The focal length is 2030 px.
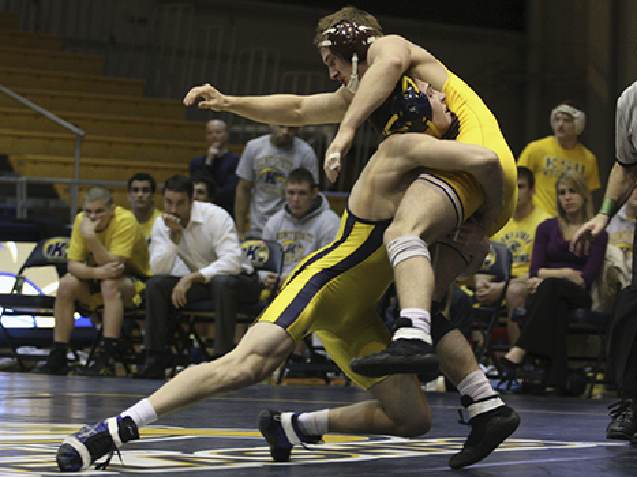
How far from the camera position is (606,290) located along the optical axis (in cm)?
1237

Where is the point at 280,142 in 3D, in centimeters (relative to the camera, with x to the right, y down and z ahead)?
(-30, -75, 1573)

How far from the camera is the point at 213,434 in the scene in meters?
6.63

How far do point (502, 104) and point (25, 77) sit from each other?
29.6ft

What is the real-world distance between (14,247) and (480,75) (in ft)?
53.5

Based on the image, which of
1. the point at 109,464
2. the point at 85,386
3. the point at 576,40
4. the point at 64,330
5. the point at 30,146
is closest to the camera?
the point at 109,464

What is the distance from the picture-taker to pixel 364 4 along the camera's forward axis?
29354mm

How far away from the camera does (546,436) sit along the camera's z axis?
6923 millimetres

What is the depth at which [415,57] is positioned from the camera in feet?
18.2

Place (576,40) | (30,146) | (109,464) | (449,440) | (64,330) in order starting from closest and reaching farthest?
(109,464)
(449,440)
(64,330)
(30,146)
(576,40)

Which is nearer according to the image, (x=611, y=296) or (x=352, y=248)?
(x=352, y=248)

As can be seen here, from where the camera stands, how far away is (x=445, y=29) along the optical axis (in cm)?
3019

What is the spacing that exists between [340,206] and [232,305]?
8628 millimetres

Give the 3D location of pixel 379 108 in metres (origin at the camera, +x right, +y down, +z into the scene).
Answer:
(0.17, -0.35, 5.49)

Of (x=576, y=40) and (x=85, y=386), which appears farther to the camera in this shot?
(x=576, y=40)

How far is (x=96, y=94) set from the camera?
24.2m

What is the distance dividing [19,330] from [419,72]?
9572mm

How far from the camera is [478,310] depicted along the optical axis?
12.9 metres

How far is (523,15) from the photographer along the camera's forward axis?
30.5m

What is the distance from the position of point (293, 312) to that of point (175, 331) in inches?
371

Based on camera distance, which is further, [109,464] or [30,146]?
[30,146]

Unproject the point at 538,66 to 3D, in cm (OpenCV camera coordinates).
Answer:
(323, -254, 2978)

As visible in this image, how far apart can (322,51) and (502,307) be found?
8.24 m
